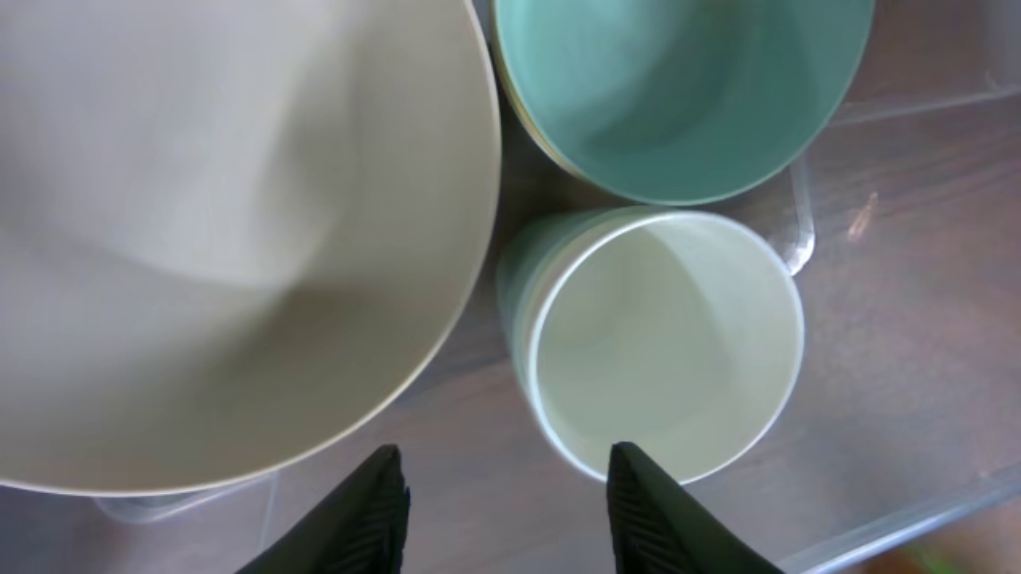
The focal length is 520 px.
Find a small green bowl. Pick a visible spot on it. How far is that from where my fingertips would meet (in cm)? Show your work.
Where the fingertips would meet: pixel (507, 471), depth ≈ 9.5 cm
Small green bowl: pixel (675, 93), depth ≈ 20.3 cm
Forward = object depth - fingertip depth = 20.3 - 9.5 = 10.8 cm
Right of the fingertips ≈ 6.5 cm
Down from the fingertips ≈ -11.0 cm
Total distance = sqrt(forward^2 + right^2 + down^2) = sqrt(10.8^2 + 6.5^2 + (-11.0)^2) = 16.7 cm
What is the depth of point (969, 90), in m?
0.251
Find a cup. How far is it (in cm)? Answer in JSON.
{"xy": [600, 343], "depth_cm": 23.2}
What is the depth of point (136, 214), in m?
0.183
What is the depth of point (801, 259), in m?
0.260
